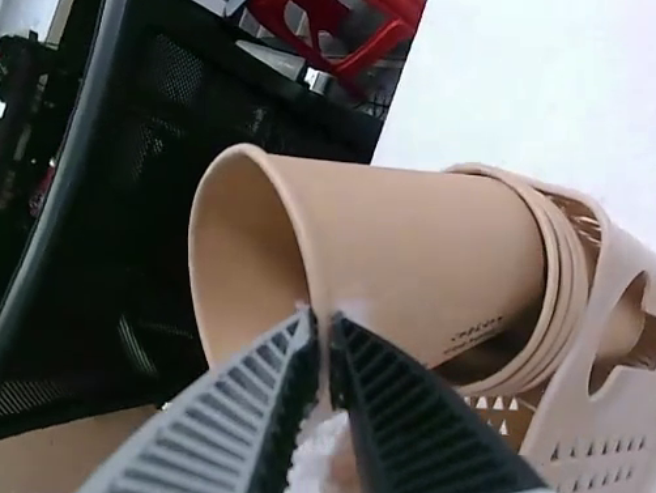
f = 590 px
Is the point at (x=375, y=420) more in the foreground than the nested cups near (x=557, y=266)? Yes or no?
yes
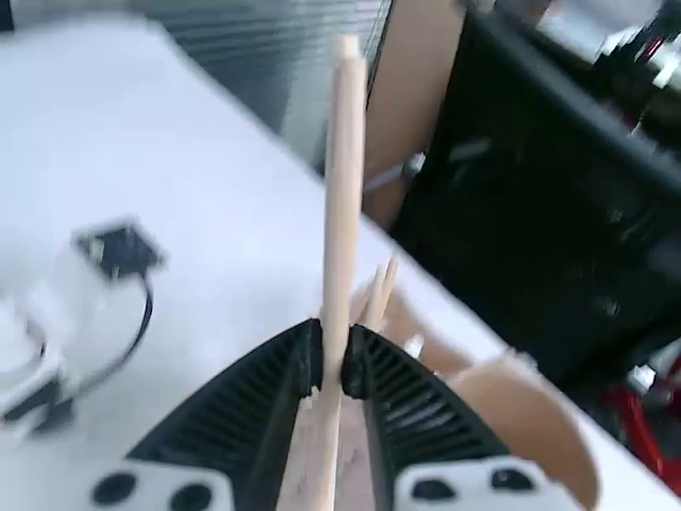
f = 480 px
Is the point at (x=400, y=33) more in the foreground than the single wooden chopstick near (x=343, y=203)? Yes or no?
no
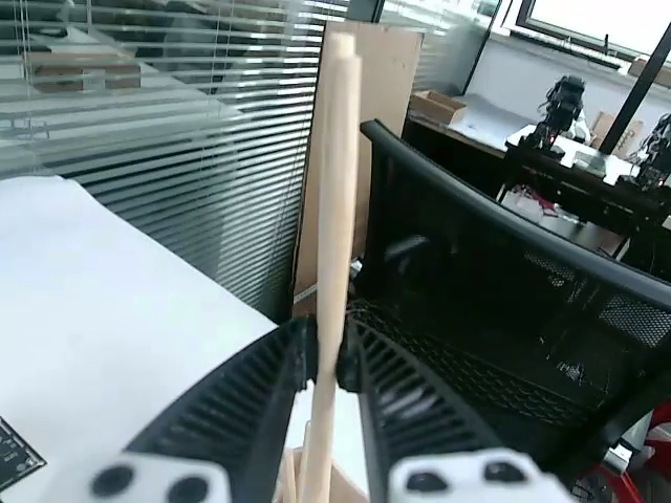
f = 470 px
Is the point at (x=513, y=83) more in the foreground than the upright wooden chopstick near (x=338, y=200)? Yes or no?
no
